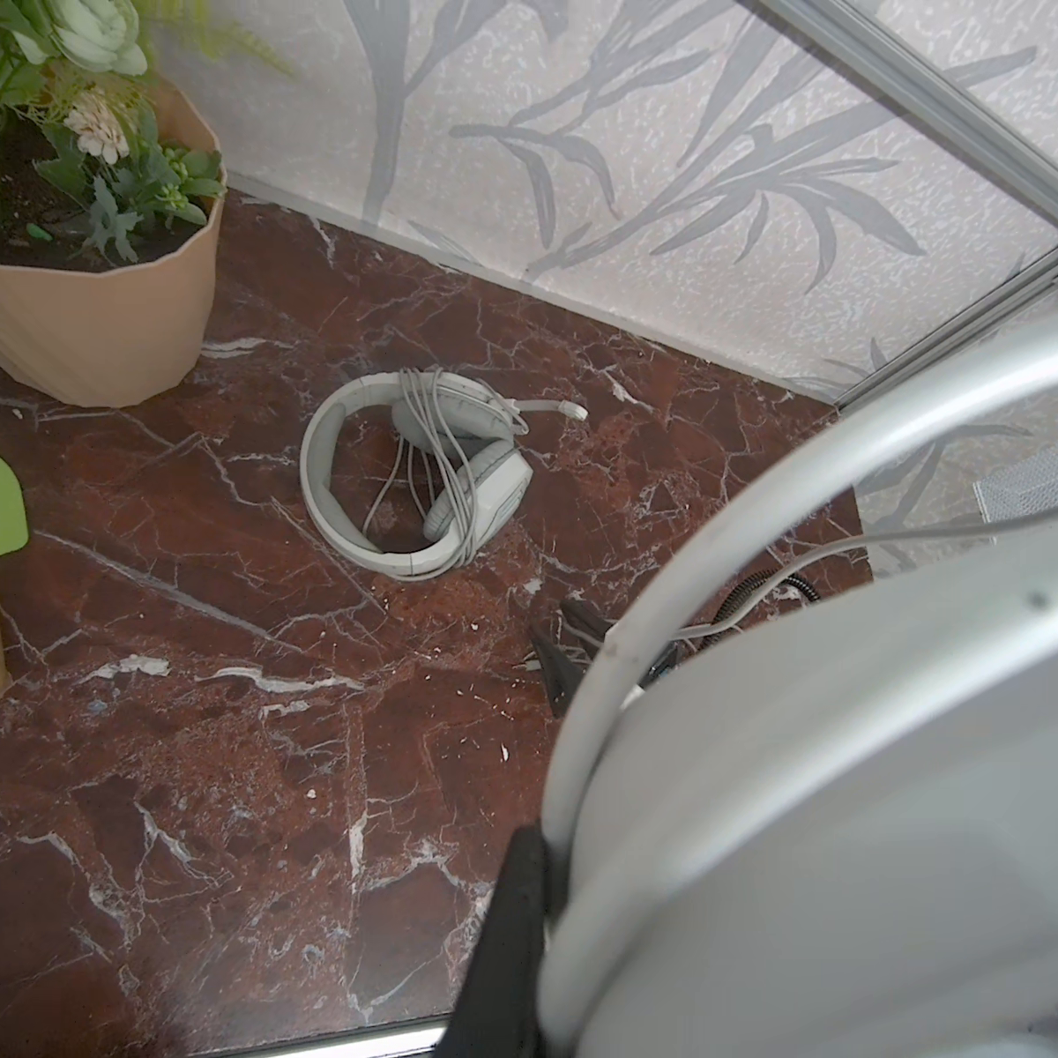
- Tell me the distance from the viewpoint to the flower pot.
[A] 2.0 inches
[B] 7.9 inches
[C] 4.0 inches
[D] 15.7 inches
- [D] 15.7 inches
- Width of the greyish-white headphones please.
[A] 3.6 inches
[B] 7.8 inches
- [B] 7.8 inches
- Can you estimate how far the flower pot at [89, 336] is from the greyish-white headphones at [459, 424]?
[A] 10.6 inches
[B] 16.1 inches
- [A] 10.6 inches
